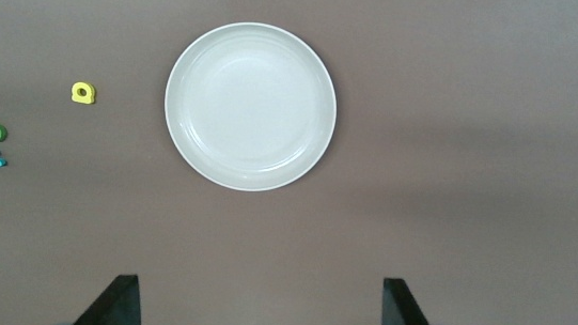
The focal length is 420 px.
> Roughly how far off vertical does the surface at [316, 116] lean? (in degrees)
about 64°
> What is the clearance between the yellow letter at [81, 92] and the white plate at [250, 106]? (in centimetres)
about 9.3 cm
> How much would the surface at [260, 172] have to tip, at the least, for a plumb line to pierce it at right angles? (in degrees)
about 24°
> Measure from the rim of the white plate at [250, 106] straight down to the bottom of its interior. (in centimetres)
about 1.9 cm
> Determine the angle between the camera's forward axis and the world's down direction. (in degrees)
about 18°
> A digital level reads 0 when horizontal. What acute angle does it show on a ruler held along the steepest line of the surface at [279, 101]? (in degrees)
about 1°
